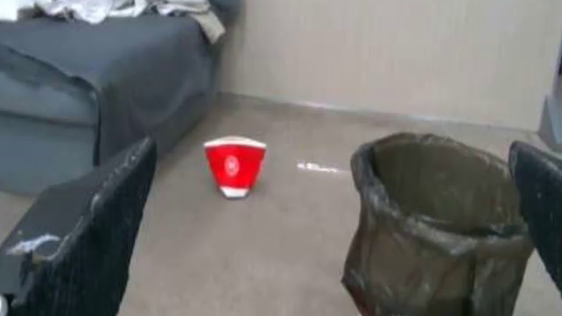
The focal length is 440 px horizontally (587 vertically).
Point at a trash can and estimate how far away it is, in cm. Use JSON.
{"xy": [432, 274], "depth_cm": 51.8}
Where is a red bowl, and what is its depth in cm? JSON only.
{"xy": [235, 165], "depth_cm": 103.3}
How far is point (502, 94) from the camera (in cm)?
146.9
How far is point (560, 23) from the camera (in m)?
1.385
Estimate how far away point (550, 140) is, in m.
1.406
